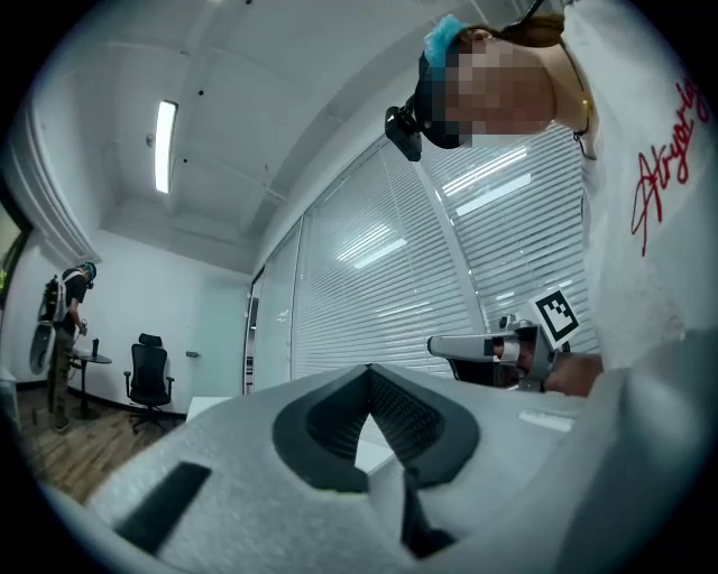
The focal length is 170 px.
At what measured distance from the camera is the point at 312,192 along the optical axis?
60.51 inches

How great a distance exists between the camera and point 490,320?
0.396m

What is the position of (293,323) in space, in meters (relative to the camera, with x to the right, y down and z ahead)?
(-0.524, 0.282, 1.139)

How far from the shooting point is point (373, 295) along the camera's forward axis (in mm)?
718

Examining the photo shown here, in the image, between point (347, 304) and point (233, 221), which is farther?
point (233, 221)

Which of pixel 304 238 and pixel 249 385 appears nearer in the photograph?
pixel 304 238

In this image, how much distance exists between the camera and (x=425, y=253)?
589 millimetres

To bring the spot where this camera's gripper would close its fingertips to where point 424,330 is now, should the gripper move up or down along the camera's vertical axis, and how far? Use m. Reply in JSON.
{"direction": "down", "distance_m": 0.098}

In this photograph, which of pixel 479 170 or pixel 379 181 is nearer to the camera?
pixel 479 170

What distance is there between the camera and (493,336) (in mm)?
153

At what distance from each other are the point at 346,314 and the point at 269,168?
8.074 ft

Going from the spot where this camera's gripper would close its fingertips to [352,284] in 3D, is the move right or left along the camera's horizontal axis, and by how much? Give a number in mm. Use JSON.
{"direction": "left", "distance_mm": 75}

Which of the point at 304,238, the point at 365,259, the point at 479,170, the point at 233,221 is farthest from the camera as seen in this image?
the point at 233,221

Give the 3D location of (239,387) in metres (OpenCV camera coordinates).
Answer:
(-2.001, 1.630, 2.049)

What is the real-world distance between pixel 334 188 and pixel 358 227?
61.6 centimetres

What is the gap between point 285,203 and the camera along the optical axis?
2.302m

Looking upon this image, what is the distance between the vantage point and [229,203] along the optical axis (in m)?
2.323

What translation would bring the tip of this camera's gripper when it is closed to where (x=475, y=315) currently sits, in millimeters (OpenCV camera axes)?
(286, 32, 300)

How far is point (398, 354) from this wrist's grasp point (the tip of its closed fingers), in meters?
0.510

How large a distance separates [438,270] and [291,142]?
2.388m

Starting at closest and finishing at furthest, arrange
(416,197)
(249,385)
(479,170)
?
(479,170) → (416,197) → (249,385)

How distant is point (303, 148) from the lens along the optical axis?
1.826 metres

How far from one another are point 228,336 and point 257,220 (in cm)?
218.9

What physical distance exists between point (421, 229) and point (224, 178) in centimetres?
303.0

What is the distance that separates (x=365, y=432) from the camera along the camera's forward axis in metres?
0.555

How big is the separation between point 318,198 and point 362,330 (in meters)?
1.258

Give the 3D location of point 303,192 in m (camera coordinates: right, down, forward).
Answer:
(-0.745, -1.088, 1.786)
